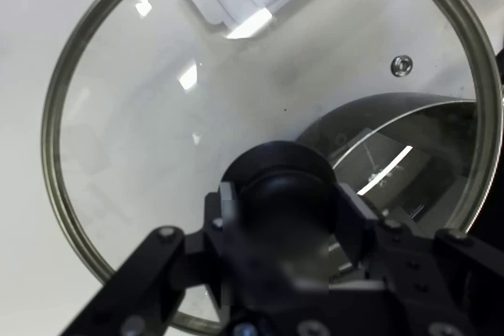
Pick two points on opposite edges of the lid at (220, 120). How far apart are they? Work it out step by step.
Physical span ~ 24.6 cm
Opposite edges: (43, 147), (498, 80)
Span in pixels = sqrt((498 - 43)**2 + (147 - 80)**2) = 460 px
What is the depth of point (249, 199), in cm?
15.2
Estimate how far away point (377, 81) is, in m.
0.344
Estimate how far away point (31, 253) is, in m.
0.350
